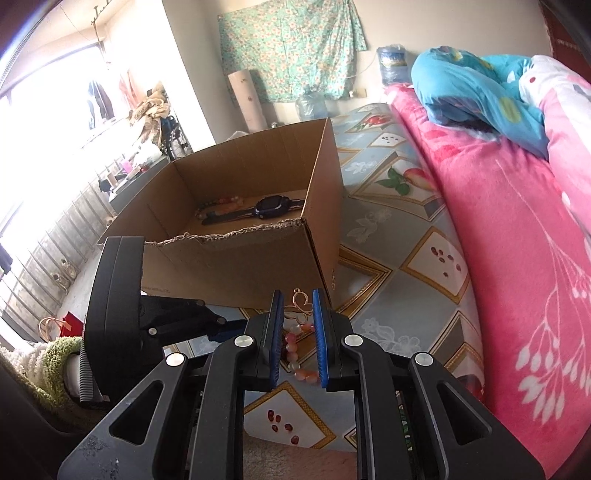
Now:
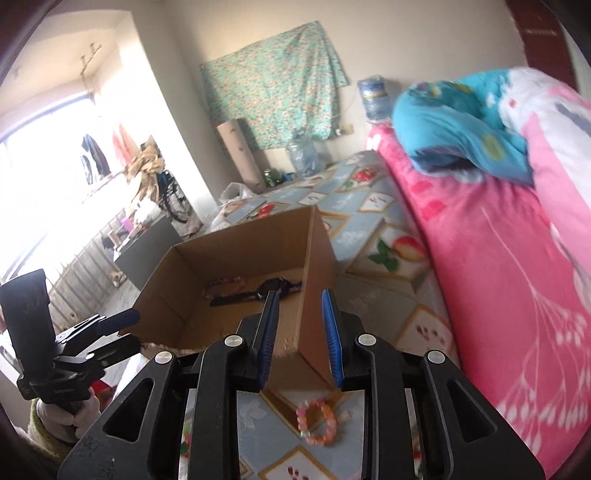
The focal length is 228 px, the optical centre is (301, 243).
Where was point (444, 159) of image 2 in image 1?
[460, 115]
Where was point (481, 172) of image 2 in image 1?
[496, 134]
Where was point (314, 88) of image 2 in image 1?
[333, 48]
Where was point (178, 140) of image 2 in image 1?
[187, 85]
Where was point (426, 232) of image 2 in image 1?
[438, 172]
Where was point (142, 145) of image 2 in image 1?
[149, 91]
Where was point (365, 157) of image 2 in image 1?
[379, 107]
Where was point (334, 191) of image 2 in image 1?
[344, 131]
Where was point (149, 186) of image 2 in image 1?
[152, 129]
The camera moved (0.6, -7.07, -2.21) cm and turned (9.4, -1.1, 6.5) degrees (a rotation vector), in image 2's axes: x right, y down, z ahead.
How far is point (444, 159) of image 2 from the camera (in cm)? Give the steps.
Match in image 1: (460, 115)
Lens distortion: too large to triangulate
Depth by eye ≈ 39.2 cm
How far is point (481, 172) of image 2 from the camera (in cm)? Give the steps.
Match in image 1: (496, 134)
Lens distortion: too large to triangulate
Depth by eye ≈ 36.5 cm
